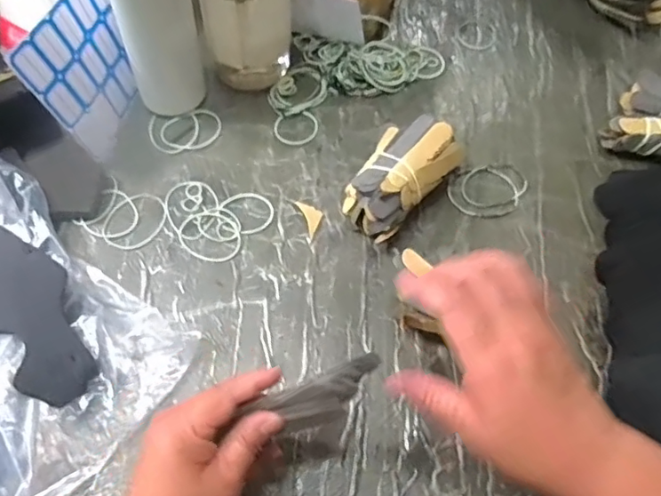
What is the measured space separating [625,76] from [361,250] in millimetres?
330

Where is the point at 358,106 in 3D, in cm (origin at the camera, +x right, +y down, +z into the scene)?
(2.4, -13.7, 56.0)

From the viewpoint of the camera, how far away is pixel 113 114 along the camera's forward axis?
0.523m

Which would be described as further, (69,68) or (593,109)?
(593,109)

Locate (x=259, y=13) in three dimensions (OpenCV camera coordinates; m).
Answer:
(-0.063, -0.199, 0.490)

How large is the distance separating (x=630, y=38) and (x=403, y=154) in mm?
312

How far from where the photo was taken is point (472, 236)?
0.501m

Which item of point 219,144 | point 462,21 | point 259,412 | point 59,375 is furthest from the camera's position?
point 462,21

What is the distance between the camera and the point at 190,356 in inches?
17.06

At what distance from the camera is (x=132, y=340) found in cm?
43.2

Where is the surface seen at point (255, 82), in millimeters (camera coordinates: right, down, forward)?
(-78, -164, 568)

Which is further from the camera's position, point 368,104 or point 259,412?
point 368,104

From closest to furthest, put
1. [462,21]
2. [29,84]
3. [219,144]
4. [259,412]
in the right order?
[259,412] < [29,84] < [219,144] < [462,21]

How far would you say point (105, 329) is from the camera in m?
0.418

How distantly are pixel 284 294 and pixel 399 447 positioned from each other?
151 millimetres

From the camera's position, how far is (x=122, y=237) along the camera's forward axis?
479 millimetres

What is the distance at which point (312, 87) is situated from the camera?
566 mm

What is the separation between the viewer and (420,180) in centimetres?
47.7

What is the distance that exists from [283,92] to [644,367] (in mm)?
399

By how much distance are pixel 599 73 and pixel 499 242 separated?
0.753 ft

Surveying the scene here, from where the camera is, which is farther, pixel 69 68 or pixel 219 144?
pixel 219 144

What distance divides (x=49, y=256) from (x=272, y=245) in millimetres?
182

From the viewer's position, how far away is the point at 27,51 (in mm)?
433
